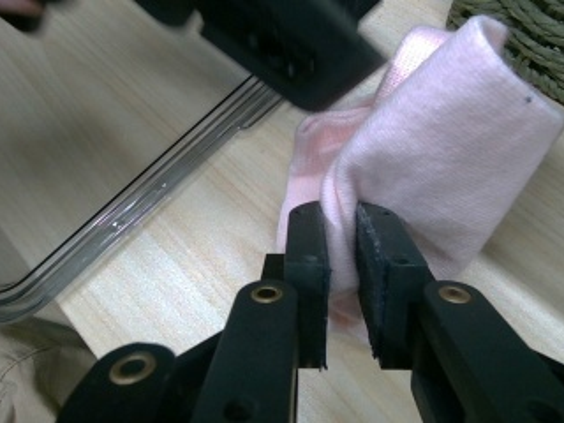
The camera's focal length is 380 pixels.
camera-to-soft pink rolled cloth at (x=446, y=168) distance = 3 inches
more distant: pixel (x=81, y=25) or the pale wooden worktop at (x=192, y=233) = pixel (x=81, y=25)
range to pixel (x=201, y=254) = 6 inches
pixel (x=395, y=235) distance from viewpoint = 3 inches
